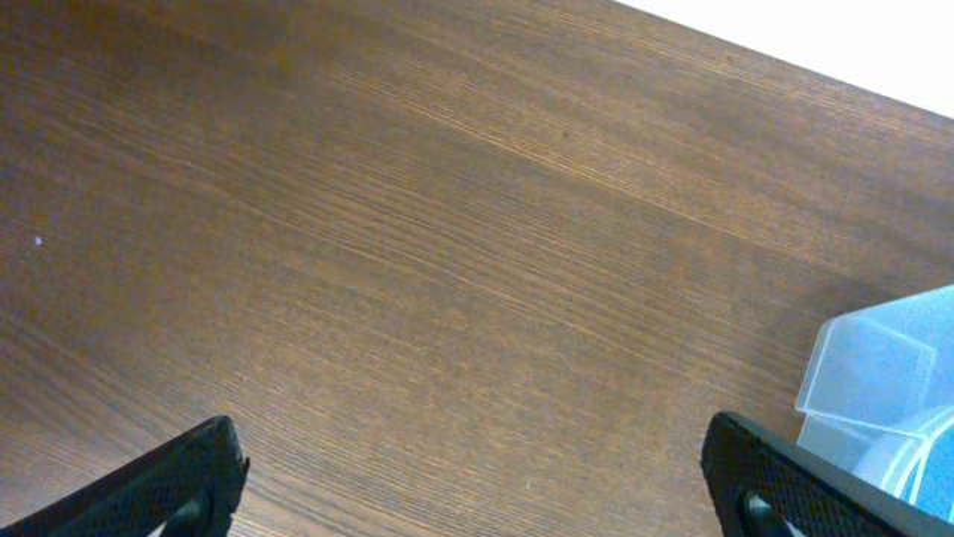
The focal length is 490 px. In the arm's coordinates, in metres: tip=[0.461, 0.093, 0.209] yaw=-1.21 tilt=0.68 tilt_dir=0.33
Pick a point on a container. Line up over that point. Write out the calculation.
Container: at (875, 396)
Where the gripper would land: (468, 400)
Offset right in the picture ≈ 0.260 m
Offset up in the picture ≈ 0.004 m
Picture right, in the arm's axes = (cos(yaw), sin(yaw)) = (cos(-1.21), sin(-1.21)) = (0.353, -0.936)
Picture up, in the arm's axes = (-sin(yaw), cos(yaw)) = (0.936, 0.353)
Move = offset right × picture right + offset up × picture up = 0.260 × (0.353, -0.936) + 0.004 × (0.936, 0.353) = (0.096, -0.242) m
Target = tip + move = (0.461, 0.093) + (0.096, -0.242) = (0.557, -0.149) m
Length of the move = √(0.096² + (-0.242)²) = 0.260 m
Lined up before the move (within 0.02 m)? 0.260 ≥ 0.02, so no
